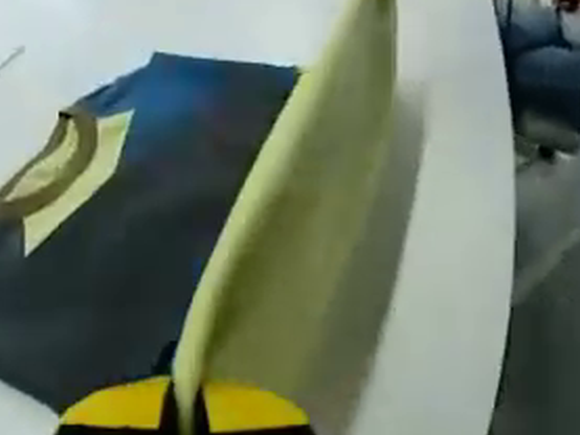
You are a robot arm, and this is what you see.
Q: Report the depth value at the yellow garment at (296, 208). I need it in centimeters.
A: 17.6 cm.
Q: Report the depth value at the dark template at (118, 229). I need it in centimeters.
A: 29.3 cm.
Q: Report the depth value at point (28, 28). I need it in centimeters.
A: 51.4 cm.
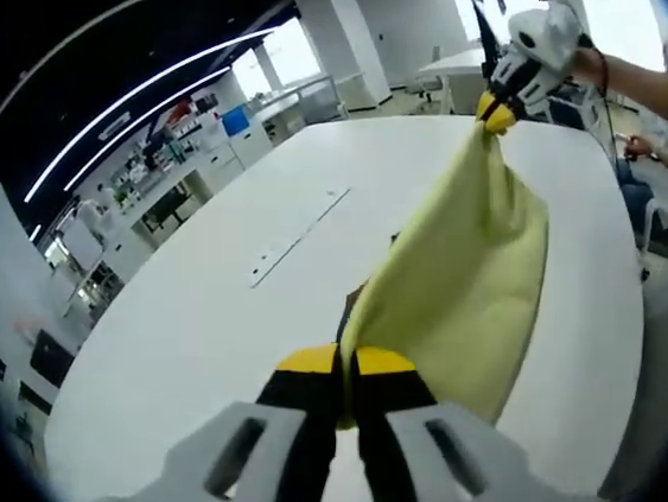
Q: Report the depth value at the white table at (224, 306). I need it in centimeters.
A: 41.6 cm.
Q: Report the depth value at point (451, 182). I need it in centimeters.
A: 19.0 cm.
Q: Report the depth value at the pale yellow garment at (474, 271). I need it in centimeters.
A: 21.2 cm.
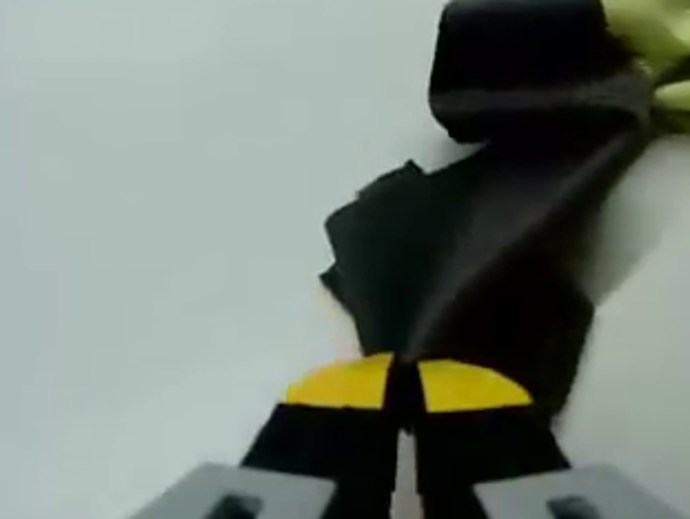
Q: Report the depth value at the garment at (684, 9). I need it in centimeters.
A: 17.5 cm.
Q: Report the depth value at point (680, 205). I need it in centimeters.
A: 17.1 cm.
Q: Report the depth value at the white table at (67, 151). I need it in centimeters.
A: 26.0 cm.
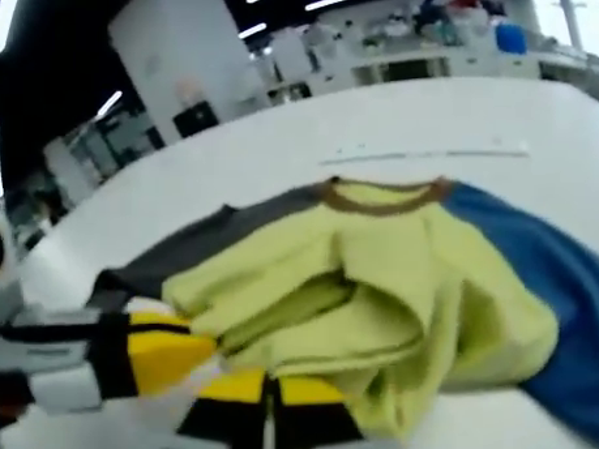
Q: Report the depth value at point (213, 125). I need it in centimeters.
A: 223.0 cm.
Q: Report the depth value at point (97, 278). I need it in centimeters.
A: 29.0 cm.
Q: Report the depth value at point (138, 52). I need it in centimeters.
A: 200.8 cm.
